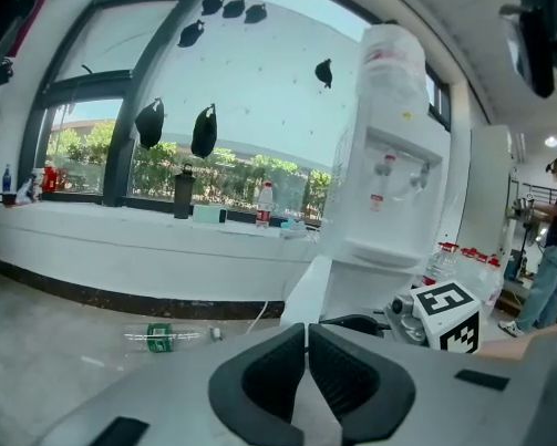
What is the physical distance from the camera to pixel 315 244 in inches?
27.09

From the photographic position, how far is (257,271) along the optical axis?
641 millimetres

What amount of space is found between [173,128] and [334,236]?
971mm

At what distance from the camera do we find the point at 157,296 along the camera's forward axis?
1.812 feet

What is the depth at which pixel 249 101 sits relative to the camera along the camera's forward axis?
0.866m

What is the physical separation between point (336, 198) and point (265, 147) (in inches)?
25.32

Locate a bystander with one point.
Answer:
(553,246)

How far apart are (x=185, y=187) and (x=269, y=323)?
2.280ft

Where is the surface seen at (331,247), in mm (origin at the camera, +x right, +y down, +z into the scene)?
(134, 60, 403)

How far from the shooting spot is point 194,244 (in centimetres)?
56.9

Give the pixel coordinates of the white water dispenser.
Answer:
(392, 174)

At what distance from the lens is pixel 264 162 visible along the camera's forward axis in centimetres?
94.4

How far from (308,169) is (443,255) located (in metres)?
1.097

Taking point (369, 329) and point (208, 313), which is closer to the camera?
point (369, 329)

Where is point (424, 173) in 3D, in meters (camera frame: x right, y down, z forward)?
(0.361, -0.140, 0.326)

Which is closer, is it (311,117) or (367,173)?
(367,173)

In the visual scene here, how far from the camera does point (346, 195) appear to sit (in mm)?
379

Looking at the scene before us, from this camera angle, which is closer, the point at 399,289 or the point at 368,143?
the point at 368,143

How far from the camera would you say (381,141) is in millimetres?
355
